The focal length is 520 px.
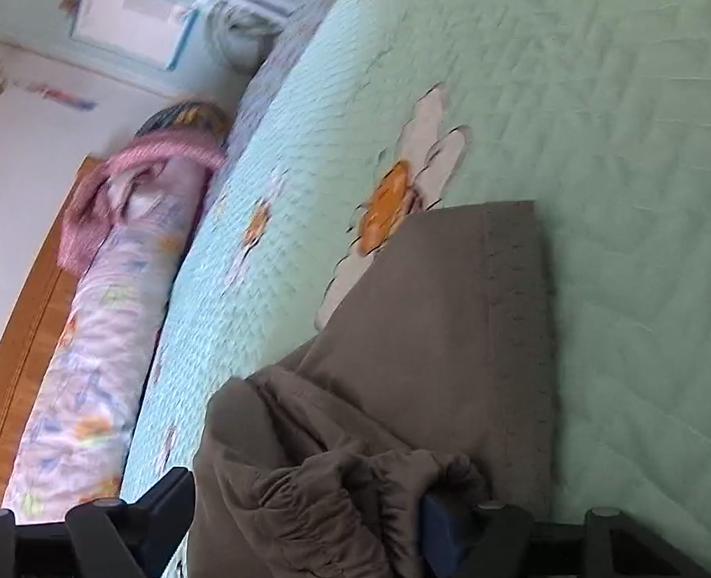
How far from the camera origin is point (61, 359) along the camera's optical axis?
118.6 centimetres

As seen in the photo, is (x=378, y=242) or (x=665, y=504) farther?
(x=378, y=242)

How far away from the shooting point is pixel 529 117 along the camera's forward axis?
198mm

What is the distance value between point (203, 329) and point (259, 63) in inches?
86.44

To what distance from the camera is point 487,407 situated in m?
0.122

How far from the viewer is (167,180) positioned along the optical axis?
1.487 meters

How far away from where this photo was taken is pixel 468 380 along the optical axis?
12.8 cm

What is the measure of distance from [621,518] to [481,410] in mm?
48

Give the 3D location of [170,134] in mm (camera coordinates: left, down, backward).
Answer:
(569, -503, -1529)

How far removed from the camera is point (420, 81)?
12.71 inches

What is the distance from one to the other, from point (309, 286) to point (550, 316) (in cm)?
24.5

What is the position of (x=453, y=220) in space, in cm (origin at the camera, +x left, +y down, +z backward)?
(-2.8, -2.0, -14.9)

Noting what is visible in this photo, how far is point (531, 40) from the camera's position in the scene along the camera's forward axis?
0.708 ft

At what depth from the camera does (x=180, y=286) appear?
120.3 cm

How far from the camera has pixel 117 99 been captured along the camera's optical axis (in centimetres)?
241.6

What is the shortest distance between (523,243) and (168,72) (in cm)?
287.6

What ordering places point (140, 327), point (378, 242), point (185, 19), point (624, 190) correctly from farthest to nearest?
point (185, 19), point (140, 327), point (378, 242), point (624, 190)

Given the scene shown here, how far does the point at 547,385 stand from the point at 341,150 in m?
0.339

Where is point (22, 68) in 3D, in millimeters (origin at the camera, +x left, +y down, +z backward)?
(1720, -1257, -2206)

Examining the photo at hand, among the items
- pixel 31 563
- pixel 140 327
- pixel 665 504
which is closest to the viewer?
pixel 31 563

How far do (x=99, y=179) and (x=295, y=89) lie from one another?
959 mm

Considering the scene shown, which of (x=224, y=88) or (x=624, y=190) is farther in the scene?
(x=224, y=88)

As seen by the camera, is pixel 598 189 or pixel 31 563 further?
pixel 598 189
